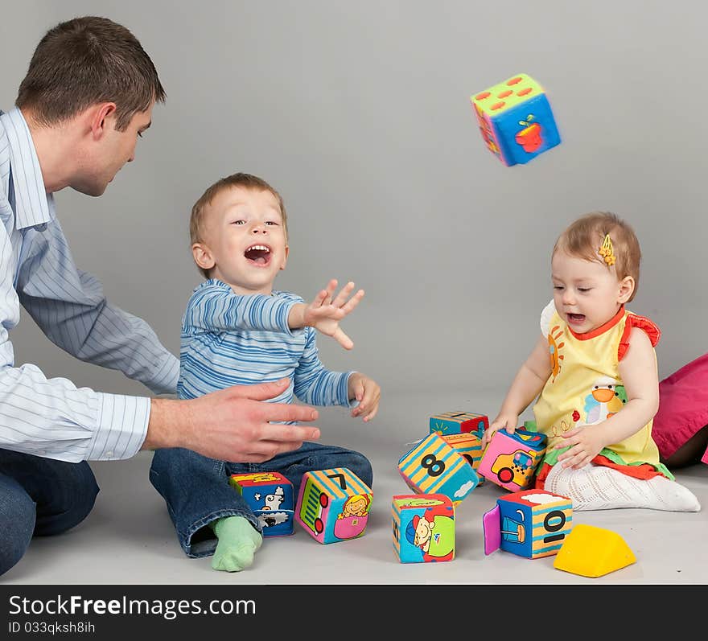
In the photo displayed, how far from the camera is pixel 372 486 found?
7.20ft

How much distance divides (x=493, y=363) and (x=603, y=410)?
3.33 ft

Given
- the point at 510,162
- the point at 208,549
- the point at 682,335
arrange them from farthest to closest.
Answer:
1. the point at 682,335
2. the point at 510,162
3. the point at 208,549

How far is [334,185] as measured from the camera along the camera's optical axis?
3436 millimetres

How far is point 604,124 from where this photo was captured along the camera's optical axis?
3322 mm

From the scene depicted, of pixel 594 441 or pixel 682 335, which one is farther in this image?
pixel 682 335

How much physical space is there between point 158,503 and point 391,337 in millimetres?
1380

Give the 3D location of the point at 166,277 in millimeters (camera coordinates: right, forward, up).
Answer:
(-629, 3387, 143)

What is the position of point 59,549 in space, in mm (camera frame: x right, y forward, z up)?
(-525, 1807, -409)

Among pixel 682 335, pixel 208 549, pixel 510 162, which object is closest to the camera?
pixel 208 549

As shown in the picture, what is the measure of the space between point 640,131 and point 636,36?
0.31m

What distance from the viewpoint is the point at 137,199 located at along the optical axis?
338 centimetres

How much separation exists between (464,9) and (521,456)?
1.79m

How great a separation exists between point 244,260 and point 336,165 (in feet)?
4.54

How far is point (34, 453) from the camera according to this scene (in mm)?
1589

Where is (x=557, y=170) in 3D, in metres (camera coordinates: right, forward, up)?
(0.68, 3.35, 0.50)

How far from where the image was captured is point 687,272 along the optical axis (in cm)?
330

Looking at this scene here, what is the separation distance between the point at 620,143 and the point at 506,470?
155 centimetres

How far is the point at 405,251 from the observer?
344cm

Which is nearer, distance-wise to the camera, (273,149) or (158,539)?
(158,539)

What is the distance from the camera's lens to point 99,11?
329 cm

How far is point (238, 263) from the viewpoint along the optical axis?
2117 millimetres

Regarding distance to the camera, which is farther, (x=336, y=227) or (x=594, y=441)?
(x=336, y=227)
